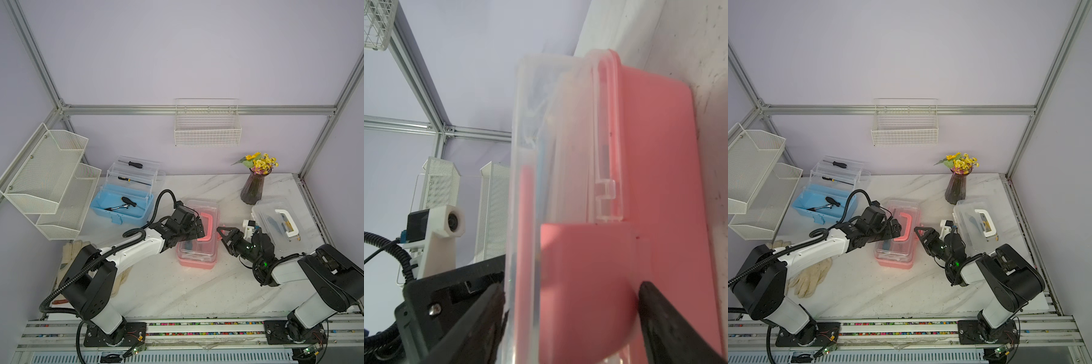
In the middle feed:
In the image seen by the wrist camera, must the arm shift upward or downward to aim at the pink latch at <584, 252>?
Up.
